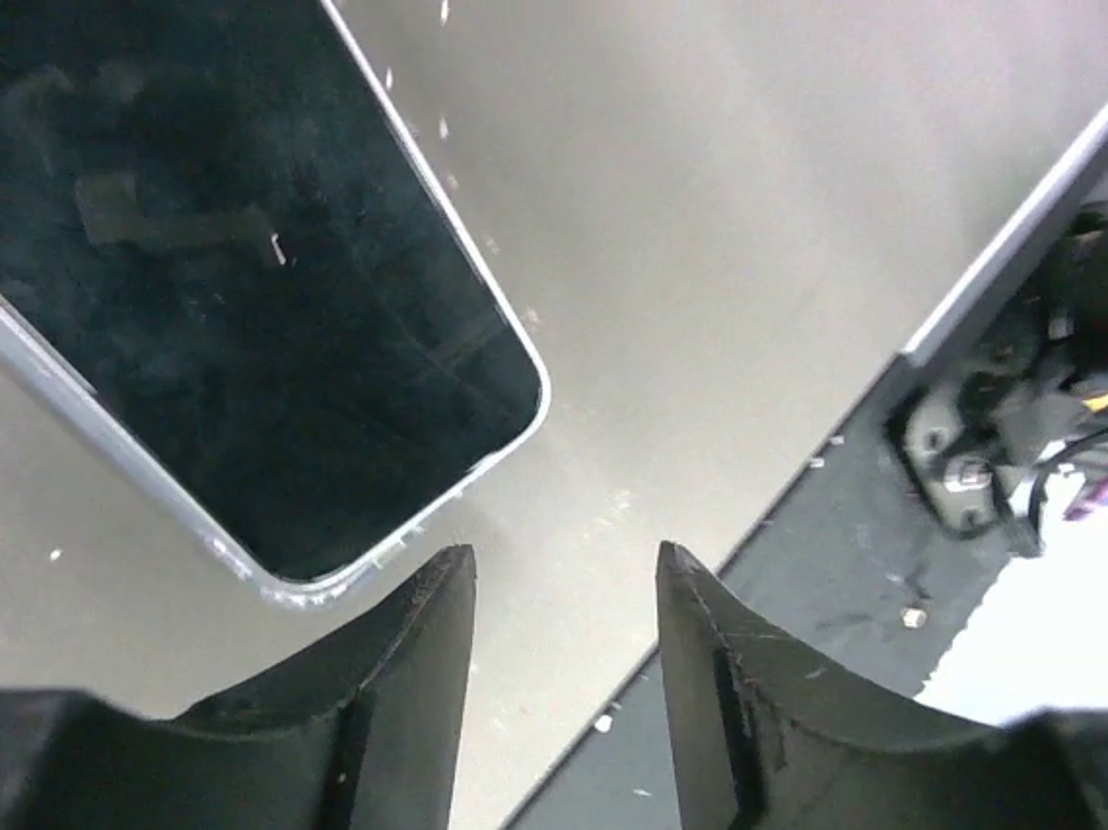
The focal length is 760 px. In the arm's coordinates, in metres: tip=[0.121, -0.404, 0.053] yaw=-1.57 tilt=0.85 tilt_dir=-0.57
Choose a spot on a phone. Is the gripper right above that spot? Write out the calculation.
Phone: pixel (191, 222)
Spot straight below the gripper: (481, 522)
Gap right in the picture ≈ -0.059 m
Gap up in the picture ≈ 0.064 m
Picture right, in the arm's axes = (cos(yaw), sin(yaw)) = (cos(-1.57), sin(-1.57)) = (0.001, -1.000)
Picture up, in the arm's axes = (-sin(yaw), cos(yaw)) = (1.000, 0.001)
Move = gap right · picture right + gap up · picture up = -0.059 · (0.001, -1.000) + 0.064 · (1.000, 0.001) = (0.064, 0.059) m
Goal = tip + move = (0.121, -0.404) + (0.064, 0.059) = (0.185, -0.345) m
Length of the move = √(0.064² + 0.059²) = 0.087 m
Lined up (within 0.02 m)? 0.087 ≥ 0.02, so no
